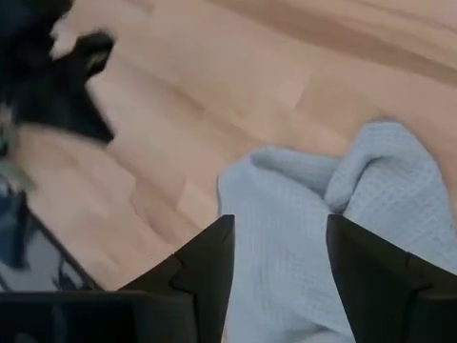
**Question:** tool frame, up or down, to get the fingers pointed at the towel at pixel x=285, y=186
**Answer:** down

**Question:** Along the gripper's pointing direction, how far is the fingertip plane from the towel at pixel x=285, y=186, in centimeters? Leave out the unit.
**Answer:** 17.4

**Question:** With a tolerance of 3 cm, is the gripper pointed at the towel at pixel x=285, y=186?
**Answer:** no

